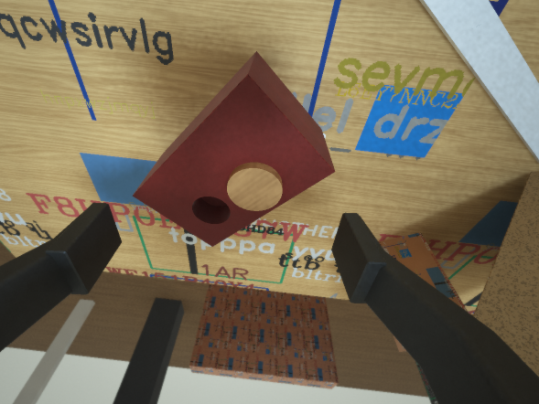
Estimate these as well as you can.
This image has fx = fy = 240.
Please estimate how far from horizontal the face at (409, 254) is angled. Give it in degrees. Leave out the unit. 90
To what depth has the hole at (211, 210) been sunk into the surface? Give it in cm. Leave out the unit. 2
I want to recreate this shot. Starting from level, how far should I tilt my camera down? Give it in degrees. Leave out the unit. 48
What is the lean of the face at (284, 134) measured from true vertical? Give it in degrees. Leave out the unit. 90
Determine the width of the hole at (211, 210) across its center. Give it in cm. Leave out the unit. 3
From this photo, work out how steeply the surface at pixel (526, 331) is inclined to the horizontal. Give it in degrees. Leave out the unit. 90
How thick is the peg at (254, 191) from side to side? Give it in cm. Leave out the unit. 3
